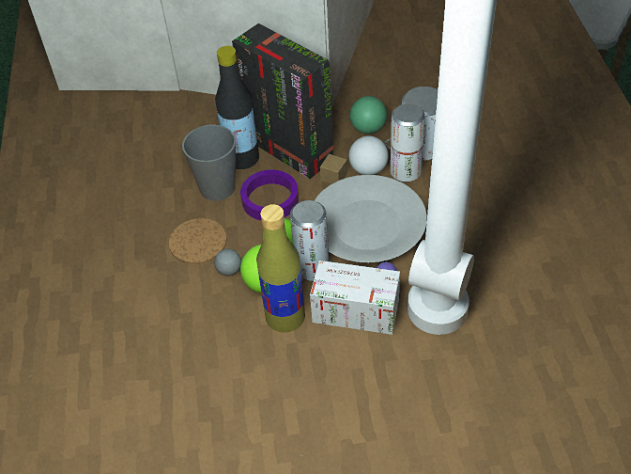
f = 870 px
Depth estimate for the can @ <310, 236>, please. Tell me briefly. The z-distance from the camera to the can @ <310, 236> is 1.3 metres.
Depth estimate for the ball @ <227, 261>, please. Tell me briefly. The z-distance from the camera to the ball @ <227, 261> is 1.3 metres.
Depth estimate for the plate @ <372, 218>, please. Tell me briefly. The z-distance from the camera to the plate @ <372, 218> is 1.4 metres.
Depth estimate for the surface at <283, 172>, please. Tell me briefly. The z-distance from the camera to the surface at <283, 172> is 1.5 metres.
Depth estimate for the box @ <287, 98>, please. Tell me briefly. The z-distance from the camera to the box @ <287, 98> is 1.4 metres.
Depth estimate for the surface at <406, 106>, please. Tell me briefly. The z-distance from the camera to the surface at <406, 106> is 1.4 metres.
